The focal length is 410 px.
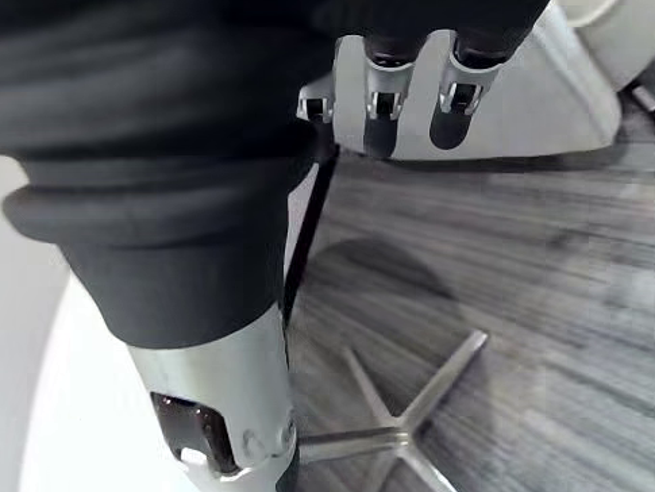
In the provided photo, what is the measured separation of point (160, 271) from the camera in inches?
2.10

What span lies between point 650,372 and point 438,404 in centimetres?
31.5

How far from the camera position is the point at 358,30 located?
0.07 metres

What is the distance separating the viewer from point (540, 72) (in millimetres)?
373

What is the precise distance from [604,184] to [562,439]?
36.4 centimetres

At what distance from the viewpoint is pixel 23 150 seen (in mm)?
47

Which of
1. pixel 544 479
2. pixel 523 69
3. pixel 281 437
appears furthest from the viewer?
pixel 544 479

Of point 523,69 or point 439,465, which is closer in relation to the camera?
point 523,69

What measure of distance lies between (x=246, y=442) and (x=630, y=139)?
69.4 centimetres

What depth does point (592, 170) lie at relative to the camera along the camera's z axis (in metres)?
0.61

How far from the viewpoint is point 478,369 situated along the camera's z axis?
0.68 m

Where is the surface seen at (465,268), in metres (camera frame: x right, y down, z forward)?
(0.246, 0.039, 0.734)

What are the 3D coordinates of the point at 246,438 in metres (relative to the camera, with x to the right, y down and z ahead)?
(-0.014, 0.033, 0.071)

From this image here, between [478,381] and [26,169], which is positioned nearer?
[26,169]

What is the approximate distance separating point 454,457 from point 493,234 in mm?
375

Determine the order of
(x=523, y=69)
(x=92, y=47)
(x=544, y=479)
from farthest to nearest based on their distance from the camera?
(x=544, y=479) → (x=523, y=69) → (x=92, y=47)

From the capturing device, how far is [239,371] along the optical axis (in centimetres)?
6.5

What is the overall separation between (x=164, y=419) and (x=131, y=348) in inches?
0.58

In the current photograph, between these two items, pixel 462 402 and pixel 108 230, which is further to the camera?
pixel 462 402

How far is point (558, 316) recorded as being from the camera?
60.7 cm

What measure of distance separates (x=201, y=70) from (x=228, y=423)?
5.4 cm

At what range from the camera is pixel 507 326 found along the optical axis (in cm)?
65.9

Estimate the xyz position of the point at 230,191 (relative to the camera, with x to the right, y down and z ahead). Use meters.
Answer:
(-0.012, -0.007, 0.051)
